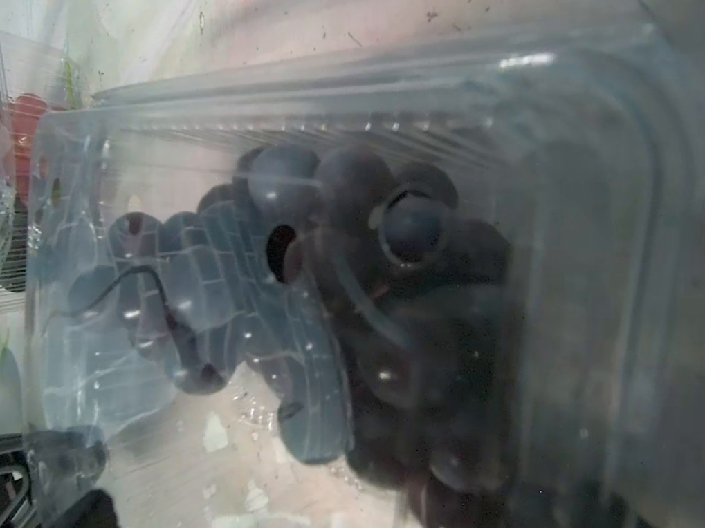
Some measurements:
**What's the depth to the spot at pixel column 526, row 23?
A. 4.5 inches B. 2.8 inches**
A.

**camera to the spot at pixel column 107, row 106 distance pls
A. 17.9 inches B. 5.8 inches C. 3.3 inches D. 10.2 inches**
D.

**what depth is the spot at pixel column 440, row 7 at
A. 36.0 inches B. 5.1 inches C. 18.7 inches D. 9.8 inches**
B.

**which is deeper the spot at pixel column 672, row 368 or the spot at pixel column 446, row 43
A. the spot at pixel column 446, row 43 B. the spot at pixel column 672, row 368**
A.

